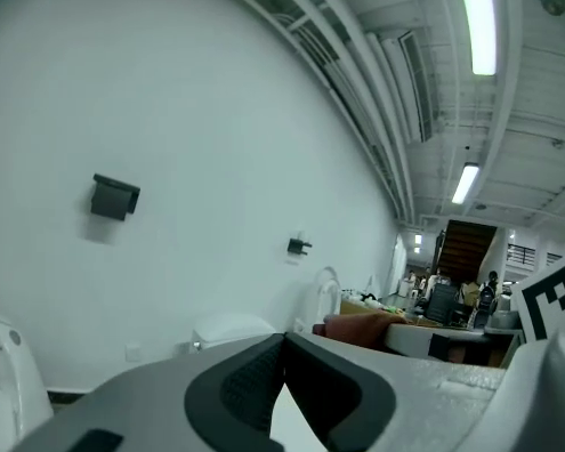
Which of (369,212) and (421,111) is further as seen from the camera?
(369,212)

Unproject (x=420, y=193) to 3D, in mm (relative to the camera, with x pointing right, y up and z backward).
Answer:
(2824, 737, -2998)

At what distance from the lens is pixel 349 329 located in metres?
0.151

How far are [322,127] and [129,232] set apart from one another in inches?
62.35

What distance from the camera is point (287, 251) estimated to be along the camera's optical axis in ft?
4.111

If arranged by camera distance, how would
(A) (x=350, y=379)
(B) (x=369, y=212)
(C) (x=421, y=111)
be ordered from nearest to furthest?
(A) (x=350, y=379), (C) (x=421, y=111), (B) (x=369, y=212)

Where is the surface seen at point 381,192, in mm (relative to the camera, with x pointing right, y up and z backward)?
(1775, 637, -2855)

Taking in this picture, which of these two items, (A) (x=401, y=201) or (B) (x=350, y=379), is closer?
(B) (x=350, y=379)

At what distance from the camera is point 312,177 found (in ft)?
4.546

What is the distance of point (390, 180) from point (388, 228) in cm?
134.9

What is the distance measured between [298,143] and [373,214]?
1972 millimetres

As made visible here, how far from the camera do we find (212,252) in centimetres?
85.5

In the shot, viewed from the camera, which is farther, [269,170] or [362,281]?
[362,281]

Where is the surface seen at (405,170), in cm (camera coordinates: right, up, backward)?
(174.6, 83.1, -213.5)

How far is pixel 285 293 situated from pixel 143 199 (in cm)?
111.1

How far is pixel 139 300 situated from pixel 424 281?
5.864 metres

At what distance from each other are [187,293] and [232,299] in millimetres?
277

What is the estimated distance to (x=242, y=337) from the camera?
0.642 m

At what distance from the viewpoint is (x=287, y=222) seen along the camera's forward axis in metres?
1.227

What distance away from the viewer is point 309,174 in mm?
1362

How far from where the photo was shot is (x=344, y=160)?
175.8 centimetres

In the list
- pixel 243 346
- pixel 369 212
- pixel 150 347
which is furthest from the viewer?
pixel 369 212

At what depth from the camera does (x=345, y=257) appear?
1.981m
